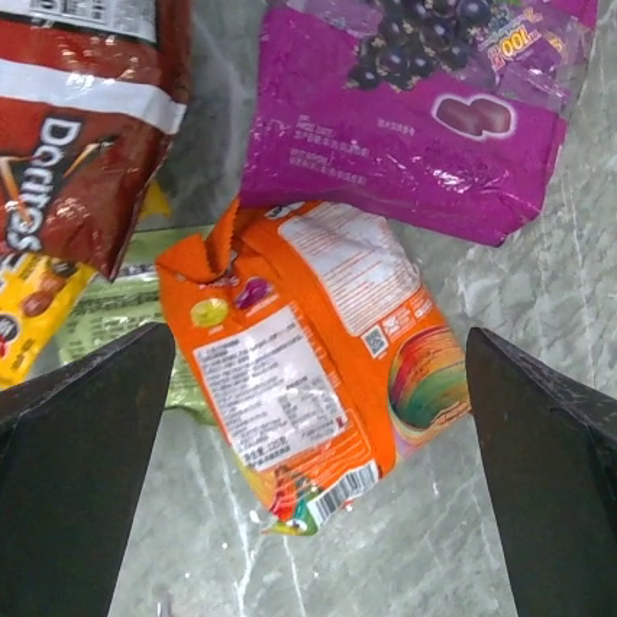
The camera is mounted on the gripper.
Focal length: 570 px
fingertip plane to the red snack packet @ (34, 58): 5.2 inches
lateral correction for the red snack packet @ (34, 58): left by 5.1 inches
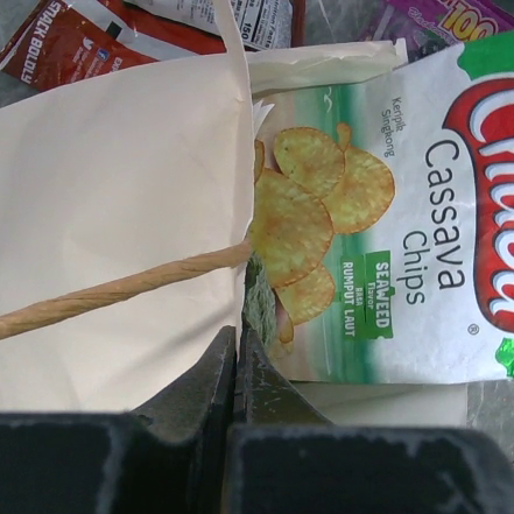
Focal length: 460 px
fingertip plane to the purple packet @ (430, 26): 13.3 inches
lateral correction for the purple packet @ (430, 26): right by 5.5 inches
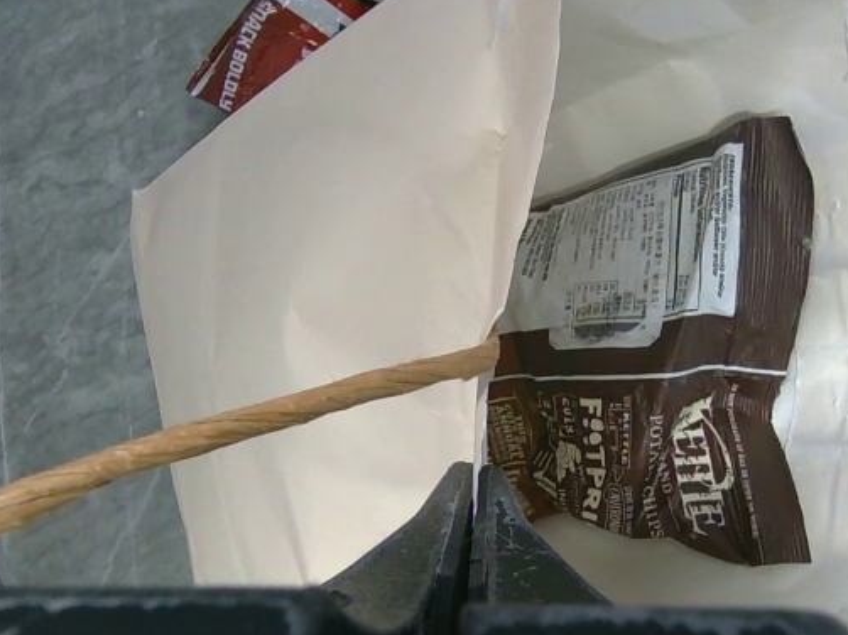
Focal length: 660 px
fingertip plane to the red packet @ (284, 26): 12.4 inches
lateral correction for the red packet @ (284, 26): left by 5.1 inches
